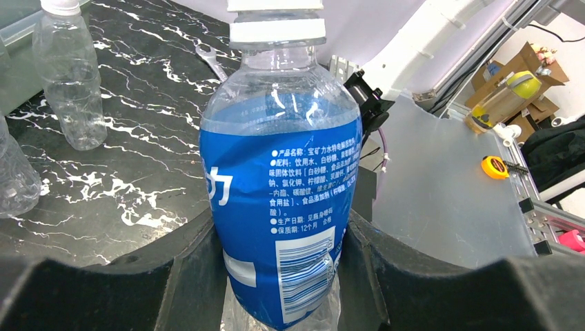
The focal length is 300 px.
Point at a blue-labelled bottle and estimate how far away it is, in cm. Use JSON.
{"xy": [281, 137], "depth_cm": 8.4}
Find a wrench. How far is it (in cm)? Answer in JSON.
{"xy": [207, 55], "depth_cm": 62.1}
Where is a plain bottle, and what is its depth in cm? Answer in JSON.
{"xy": [65, 58], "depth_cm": 31.7}
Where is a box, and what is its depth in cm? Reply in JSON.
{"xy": [525, 61], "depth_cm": 223.1}
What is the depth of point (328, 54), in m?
0.775
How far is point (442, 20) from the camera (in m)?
0.394
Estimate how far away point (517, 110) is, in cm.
234.9
